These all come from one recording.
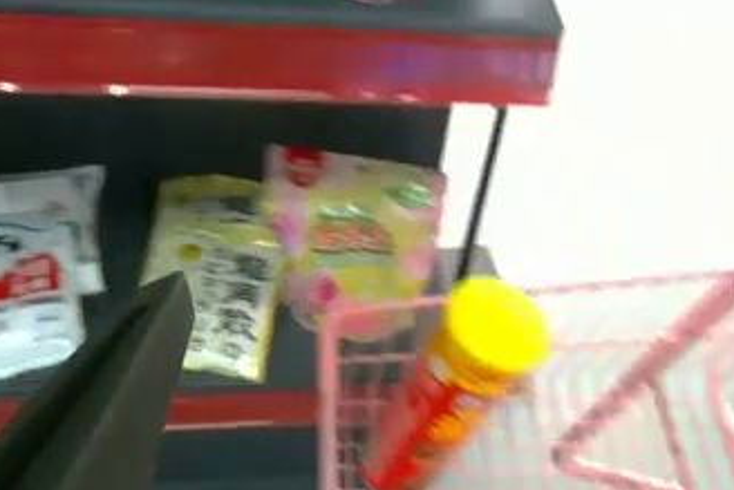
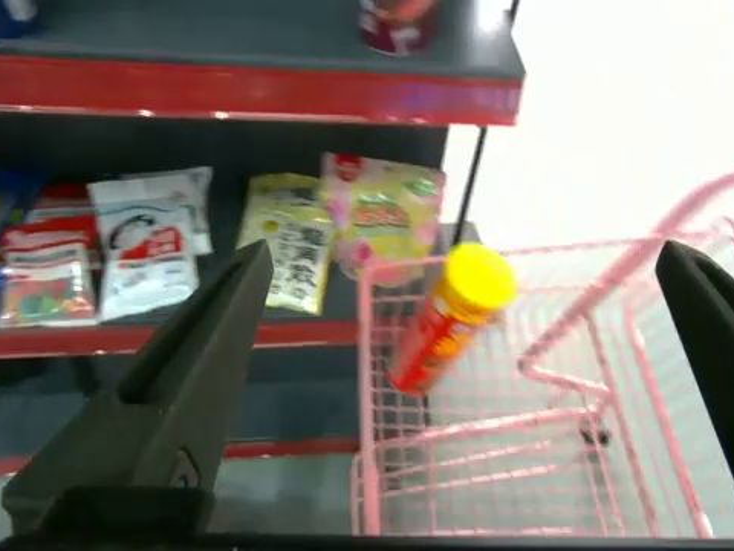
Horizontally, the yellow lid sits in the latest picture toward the right.
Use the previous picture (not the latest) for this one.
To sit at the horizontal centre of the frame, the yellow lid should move left.
